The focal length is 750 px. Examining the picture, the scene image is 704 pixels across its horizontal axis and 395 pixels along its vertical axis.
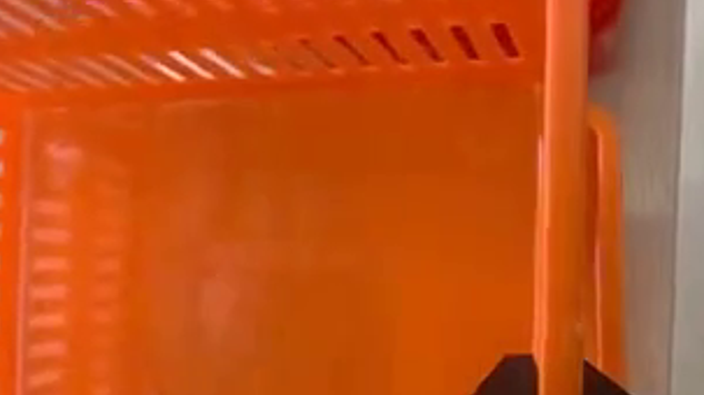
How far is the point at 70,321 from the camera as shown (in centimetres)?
20.9

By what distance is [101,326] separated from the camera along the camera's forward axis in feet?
0.672

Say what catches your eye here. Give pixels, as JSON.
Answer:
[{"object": "held basket", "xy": [198, 235]}]

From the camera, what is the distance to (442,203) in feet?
0.528

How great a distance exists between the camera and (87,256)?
0.208 metres

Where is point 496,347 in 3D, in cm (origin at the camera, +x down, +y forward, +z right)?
(3.1, 15.2, 3.0)

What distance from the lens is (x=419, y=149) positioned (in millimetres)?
165

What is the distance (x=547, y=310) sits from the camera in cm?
8.5

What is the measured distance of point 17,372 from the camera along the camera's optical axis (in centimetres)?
21.6

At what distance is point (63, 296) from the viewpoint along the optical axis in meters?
0.211
